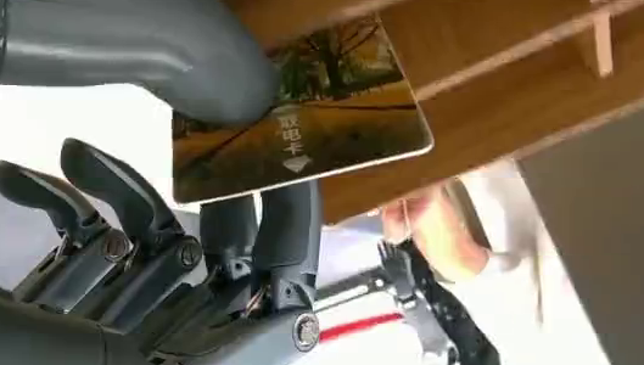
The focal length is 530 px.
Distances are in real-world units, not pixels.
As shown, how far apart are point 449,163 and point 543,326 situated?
2.425 ft

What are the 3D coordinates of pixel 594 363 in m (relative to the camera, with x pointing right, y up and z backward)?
(0.408, -0.274, -0.813)

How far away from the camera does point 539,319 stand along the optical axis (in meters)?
0.813

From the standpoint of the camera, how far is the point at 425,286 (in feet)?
6.378

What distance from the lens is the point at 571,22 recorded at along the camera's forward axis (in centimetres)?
14.5

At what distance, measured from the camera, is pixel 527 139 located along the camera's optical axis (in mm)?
167

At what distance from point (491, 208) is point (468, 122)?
81.0cm

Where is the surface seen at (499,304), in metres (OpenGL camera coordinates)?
(0.266, -0.186, -0.812)

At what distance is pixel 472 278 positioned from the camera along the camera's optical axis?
2.587 feet

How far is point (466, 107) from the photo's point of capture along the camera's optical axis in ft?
0.577

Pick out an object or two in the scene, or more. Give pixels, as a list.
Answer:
- card (302, 112)

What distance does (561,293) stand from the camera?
807 mm

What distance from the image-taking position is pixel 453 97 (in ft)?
0.585

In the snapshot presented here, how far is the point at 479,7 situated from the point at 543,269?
752 mm
